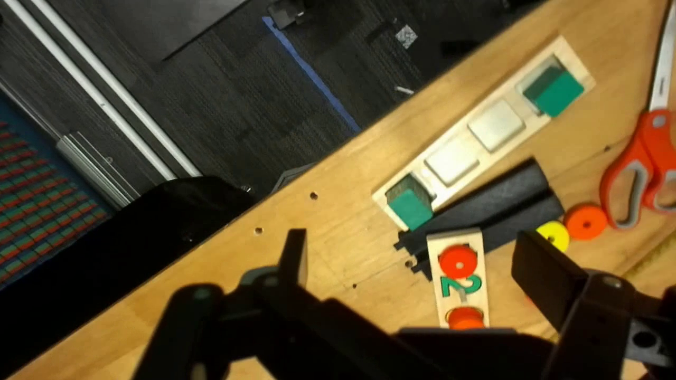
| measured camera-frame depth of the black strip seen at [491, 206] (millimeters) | 383 |
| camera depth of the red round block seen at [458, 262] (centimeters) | 38.4 |
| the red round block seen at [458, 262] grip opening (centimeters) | 3.7 |
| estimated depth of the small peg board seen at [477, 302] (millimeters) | 416 |
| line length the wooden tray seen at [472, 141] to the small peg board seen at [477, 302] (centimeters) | 17.6 |
